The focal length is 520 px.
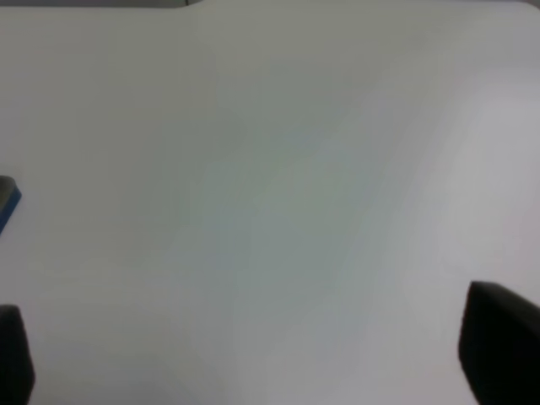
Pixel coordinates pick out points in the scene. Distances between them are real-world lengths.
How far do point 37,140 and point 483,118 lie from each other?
41.0 centimetres

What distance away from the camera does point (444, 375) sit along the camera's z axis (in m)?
0.346

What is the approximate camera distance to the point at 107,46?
0.559 meters

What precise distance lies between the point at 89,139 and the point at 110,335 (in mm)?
198

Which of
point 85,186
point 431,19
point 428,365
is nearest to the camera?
point 428,365

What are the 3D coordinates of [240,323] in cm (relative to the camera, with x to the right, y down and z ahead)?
(-2.5, 8.0, 37.4)

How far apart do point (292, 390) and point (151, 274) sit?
140 millimetres

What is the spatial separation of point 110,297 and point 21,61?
31.2cm

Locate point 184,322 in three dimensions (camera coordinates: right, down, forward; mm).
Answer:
(-66, 79, 377)

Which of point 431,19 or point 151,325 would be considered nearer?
point 151,325

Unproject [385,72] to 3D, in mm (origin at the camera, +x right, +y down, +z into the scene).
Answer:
(108, -139, 513)

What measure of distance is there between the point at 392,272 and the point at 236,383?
140 millimetres

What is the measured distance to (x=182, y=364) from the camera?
36.0 centimetres

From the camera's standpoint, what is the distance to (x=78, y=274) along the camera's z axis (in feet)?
1.331

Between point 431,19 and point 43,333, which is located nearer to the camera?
point 43,333

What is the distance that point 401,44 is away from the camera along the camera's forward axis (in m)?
0.534

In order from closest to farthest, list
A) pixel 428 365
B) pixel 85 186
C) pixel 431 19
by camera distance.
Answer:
pixel 428 365
pixel 85 186
pixel 431 19

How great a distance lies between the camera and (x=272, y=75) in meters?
0.520

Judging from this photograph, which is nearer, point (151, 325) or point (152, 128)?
point (151, 325)

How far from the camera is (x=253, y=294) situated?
1.266 ft

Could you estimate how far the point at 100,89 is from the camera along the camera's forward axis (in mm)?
522

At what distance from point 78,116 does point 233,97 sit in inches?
5.91

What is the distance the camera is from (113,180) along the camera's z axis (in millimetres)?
456
